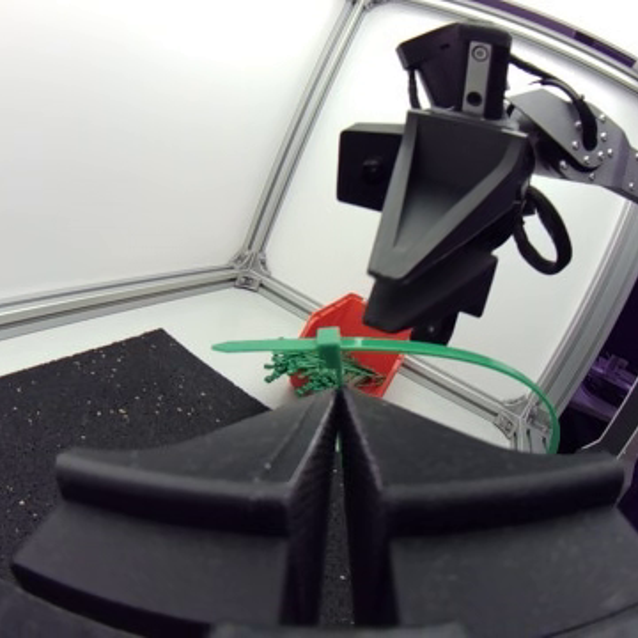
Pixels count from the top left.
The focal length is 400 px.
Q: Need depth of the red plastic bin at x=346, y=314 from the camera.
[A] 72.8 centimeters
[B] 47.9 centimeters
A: [A] 72.8 centimeters
